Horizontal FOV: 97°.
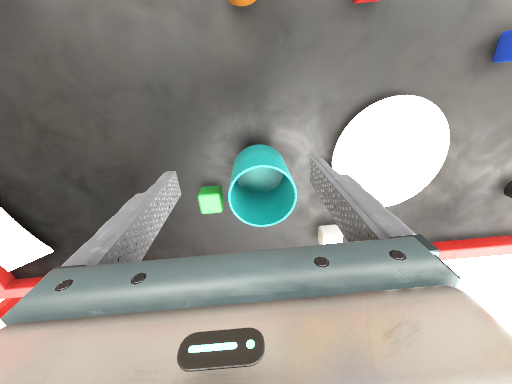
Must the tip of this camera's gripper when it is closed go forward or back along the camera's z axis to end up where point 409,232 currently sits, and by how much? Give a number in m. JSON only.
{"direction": "back", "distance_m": 0.111}

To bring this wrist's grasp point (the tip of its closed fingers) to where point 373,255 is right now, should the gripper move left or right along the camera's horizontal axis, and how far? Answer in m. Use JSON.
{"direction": "right", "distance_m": 0.048}

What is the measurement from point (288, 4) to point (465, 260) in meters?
2.134

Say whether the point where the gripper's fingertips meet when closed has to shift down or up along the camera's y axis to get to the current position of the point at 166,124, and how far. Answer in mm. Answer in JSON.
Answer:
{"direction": "up", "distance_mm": 86}

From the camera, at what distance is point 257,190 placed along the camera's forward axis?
38.2cm

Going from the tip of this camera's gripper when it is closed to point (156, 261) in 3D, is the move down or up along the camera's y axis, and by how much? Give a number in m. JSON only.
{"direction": "down", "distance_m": 0.039}

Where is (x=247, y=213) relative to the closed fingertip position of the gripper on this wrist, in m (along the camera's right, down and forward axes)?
(-0.001, 0.044, 0.107)

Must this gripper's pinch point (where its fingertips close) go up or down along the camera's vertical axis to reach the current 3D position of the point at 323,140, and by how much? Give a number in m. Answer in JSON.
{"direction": "up", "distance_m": 0.066}

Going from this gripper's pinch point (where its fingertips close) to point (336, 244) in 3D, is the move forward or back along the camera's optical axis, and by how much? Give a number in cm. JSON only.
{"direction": "back", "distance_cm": 12.9}

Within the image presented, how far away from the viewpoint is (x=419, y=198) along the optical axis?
1.320ft

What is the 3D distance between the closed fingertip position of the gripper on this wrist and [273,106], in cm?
16.7

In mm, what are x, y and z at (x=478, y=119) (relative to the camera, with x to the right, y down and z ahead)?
(341, -111, 345)

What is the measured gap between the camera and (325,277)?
0.216ft

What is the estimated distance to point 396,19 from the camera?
0.942 ft

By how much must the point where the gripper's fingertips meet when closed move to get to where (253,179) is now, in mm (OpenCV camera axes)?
(7, -6, 166)

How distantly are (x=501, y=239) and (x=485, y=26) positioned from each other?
379 mm

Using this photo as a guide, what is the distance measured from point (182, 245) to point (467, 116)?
519mm

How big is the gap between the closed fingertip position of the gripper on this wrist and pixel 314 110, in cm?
19.0

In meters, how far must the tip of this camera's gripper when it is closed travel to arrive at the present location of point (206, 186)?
0.183

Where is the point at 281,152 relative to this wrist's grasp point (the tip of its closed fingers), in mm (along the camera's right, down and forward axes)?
(51, -49, 150)
